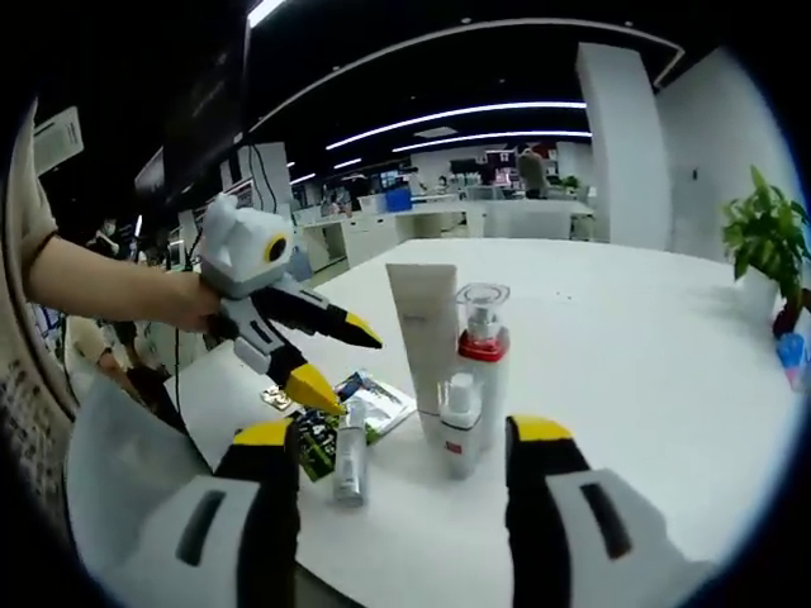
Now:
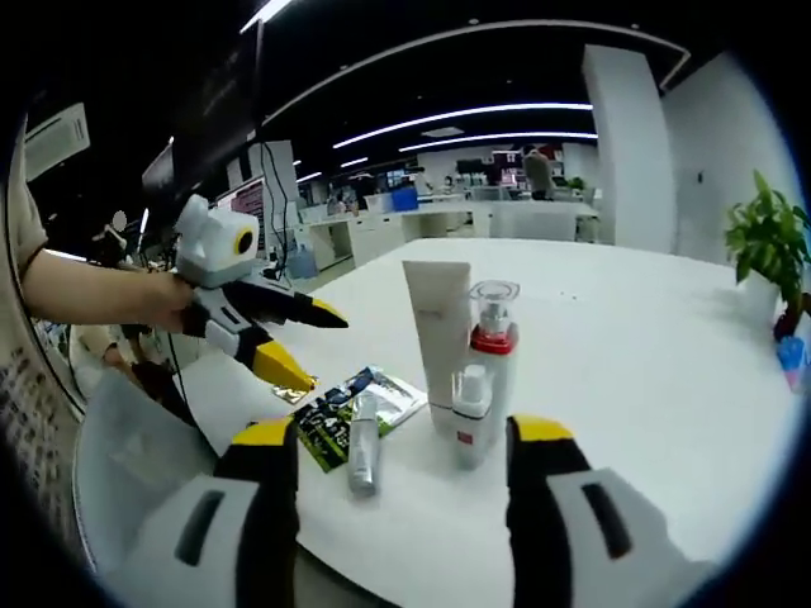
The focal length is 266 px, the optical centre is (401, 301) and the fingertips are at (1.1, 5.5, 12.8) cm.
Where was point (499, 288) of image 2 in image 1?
[487, 291]
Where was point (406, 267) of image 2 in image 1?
[389, 271]
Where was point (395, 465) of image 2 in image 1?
[384, 475]
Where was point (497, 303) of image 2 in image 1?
[485, 307]
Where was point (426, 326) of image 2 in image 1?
[411, 331]
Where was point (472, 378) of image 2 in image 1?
[458, 387]
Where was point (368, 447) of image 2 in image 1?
[355, 456]
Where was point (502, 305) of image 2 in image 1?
[491, 310]
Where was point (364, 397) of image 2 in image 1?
[352, 403]
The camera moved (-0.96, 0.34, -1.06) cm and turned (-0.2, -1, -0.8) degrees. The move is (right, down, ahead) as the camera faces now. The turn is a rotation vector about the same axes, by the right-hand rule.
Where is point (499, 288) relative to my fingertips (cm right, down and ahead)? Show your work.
In image 1: (487, 291)
Lens distortion: small
Corrected for the turn = (487, 291) rotated by (0.2, 1, 0.8) degrees = (492, 291)
Disparity in x = 492 − 499 = -7 px, too small to triangulate
Estimated depth ≈ 20.1 cm
Right of the camera ≈ 7.8 cm
Down from the camera ≈ -1.1 cm
Offset = (right, down, depth) − fingertips = (7.8, -1.1, 20.1) − (1.1, 5.5, 12.8) = (6.7, -6.6, 7.3) cm
Between the fingers? no
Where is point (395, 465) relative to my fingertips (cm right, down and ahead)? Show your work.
In image 1: (384, 475)
Lens distortion: too large to triangulate
Estimated depth ≈ 23.7 cm
Right of the camera ≈ -0.6 cm
Down from the camera ≈ 16.9 cm
Offset = (right, down, depth) − fingertips = (-0.6, 16.9, 23.7) − (1.1, 5.5, 12.8) = (-1.7, 11.4, 10.9) cm
Between the fingers? no
